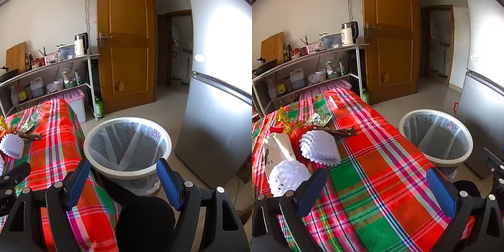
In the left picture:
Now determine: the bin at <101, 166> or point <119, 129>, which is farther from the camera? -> point <119, 129>
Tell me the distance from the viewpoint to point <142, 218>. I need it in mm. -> ~182 millimeters
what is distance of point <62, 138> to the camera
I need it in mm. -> ~256 millimeters
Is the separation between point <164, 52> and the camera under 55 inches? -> nope
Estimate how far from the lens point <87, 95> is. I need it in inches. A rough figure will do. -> ~57 inches
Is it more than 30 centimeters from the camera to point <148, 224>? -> nope
